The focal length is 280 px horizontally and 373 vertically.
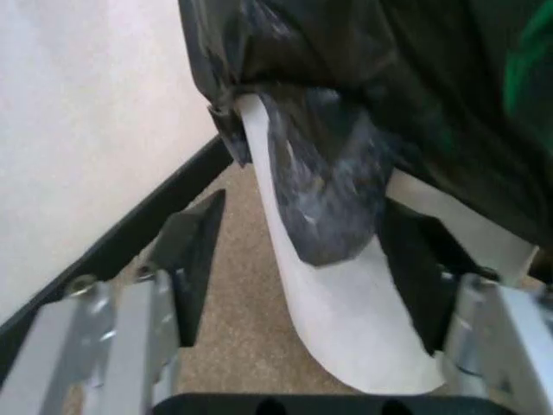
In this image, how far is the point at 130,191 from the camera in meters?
0.404

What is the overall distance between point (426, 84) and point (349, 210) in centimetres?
4.6

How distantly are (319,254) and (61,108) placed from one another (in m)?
0.339

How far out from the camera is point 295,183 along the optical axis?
127mm

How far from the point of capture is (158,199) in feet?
1.434

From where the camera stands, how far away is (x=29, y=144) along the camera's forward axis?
30.3 centimetres

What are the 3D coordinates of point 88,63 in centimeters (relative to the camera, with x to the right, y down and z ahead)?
(-21.9, -13.0, 32.5)

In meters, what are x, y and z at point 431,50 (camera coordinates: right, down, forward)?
(0.049, -0.037, 0.085)

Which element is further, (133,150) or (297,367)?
(133,150)

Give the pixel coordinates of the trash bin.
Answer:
(337, 321)

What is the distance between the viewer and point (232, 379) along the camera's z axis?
0.985 feet

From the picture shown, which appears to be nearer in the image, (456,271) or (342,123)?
(456,271)

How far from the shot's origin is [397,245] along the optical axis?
0.362 feet

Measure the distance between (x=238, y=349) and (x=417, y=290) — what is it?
0.845 feet

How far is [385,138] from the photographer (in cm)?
10.8

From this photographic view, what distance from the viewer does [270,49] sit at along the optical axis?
0.348 feet

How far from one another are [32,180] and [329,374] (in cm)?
36.5

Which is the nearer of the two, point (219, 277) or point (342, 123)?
point (342, 123)
